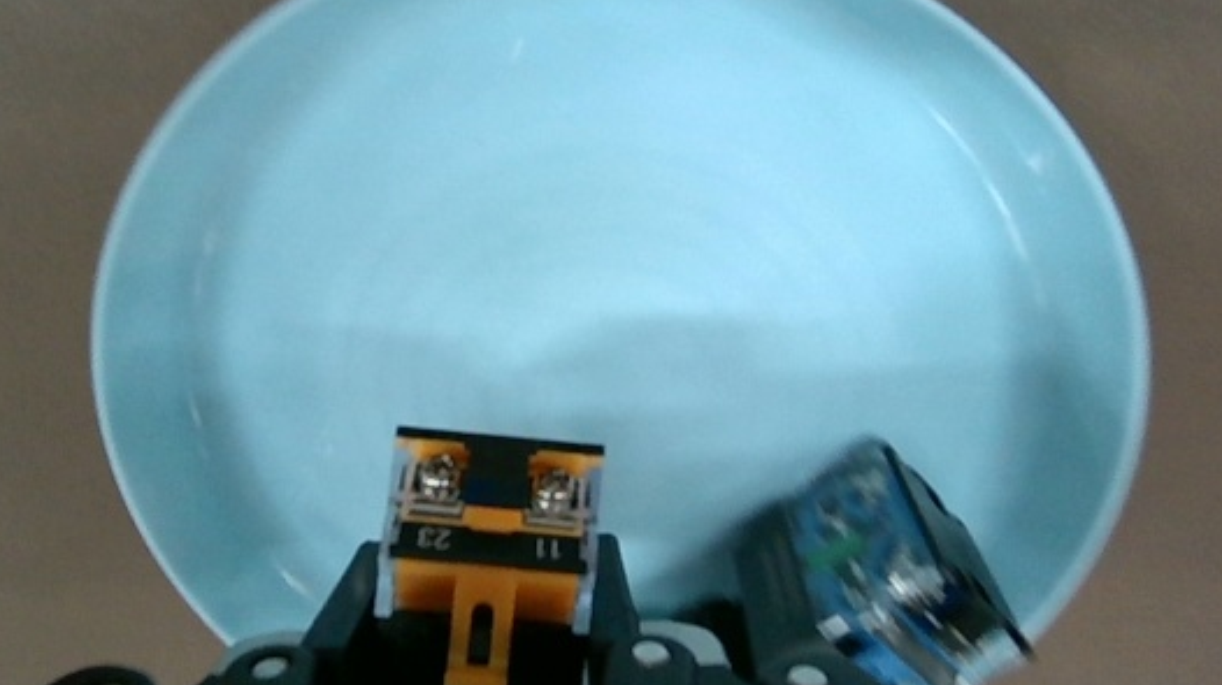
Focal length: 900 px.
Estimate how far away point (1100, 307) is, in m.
0.152
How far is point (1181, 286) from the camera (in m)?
0.161
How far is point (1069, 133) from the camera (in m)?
0.141
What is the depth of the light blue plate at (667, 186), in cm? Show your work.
True size: about 17.6 cm
Opposite edges: (100, 275), (1134, 269)
Apparent size = sqrt((1134 - 100)^2 + (275 - 269)^2) = 1034 px
Distance = focal length * true size / apparent size = 900 * 17.6 / 1034 = 15.3 cm
